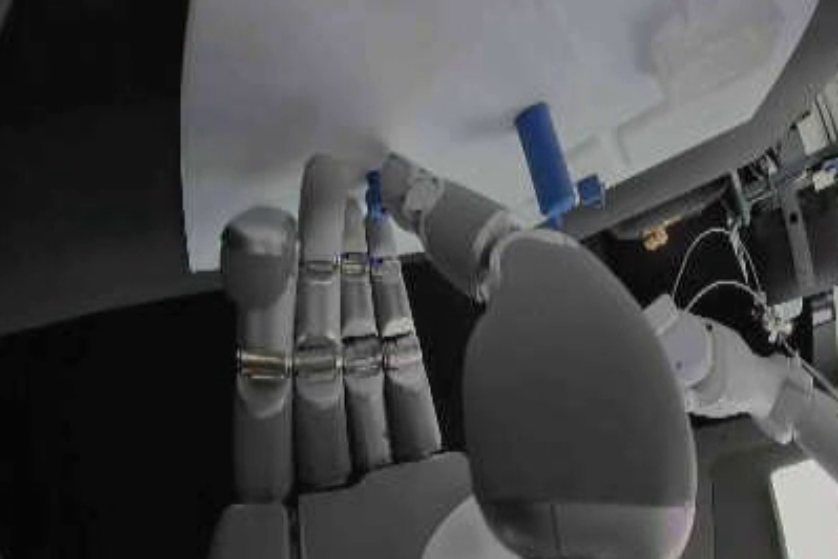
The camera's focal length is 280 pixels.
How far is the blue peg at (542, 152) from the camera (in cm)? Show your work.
Real size ≈ 4.1 cm
Edges: (529, 108), (561, 214)
Apparent size = √((561 - 529)² + (214 - 108)²) = 111 px
Distance = focal length · real size / apparent size = 280 · 4.1 / 111 = 10.3 cm
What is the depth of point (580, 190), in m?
0.23
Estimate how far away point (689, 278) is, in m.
2.06
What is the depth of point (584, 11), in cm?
7.7
